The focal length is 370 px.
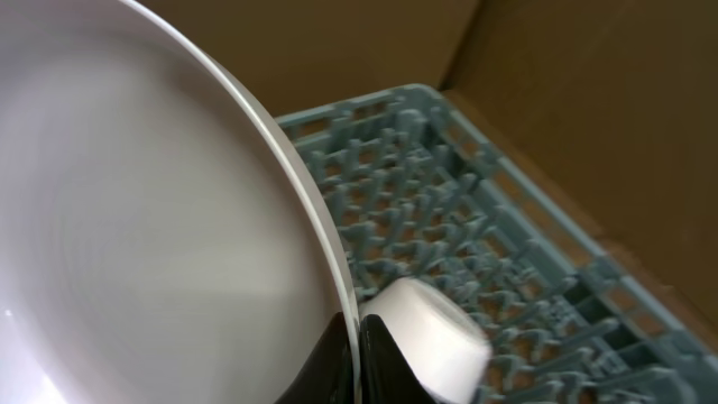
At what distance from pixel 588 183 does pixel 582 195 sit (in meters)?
0.024

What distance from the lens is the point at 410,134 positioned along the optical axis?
509 mm

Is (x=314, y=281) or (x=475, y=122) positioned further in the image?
(x=475, y=122)

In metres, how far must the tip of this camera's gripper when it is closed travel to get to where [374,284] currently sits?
0.316

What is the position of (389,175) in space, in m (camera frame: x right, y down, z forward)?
(0.044, -0.032, 0.471)

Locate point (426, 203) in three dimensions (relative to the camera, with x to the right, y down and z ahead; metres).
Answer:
(0.092, 0.004, 0.471)

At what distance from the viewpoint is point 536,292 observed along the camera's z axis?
0.438 metres

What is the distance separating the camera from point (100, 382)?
133mm

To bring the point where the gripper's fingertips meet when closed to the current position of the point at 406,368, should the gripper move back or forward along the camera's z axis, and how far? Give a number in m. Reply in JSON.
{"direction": "back", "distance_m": 0.029}

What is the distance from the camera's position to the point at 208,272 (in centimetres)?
12.5

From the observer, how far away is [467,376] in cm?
28.1

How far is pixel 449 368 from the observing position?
27.4cm

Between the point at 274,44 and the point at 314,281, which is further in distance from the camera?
the point at 274,44

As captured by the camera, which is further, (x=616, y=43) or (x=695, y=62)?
(x=616, y=43)

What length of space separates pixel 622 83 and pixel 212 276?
56.9 cm

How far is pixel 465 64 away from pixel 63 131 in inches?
25.91

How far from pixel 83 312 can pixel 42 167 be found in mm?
55

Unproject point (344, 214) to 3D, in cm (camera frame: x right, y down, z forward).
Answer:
(-1.3, 1.7, 44.4)

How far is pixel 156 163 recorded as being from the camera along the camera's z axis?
122 millimetres

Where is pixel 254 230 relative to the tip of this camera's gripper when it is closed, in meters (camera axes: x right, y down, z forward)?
(-0.033, -0.025, 0.023)

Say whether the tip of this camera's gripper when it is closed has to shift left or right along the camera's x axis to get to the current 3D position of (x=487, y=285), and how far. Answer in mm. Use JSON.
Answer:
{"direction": "right", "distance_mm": 157}

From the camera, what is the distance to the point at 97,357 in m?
0.134

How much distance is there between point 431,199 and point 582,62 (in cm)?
29.5

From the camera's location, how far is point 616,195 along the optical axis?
0.534 meters

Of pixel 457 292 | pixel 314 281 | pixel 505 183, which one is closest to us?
pixel 314 281

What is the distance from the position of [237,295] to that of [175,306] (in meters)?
0.026

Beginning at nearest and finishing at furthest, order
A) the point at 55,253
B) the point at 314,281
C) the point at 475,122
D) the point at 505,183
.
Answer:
1. the point at 314,281
2. the point at 55,253
3. the point at 505,183
4. the point at 475,122
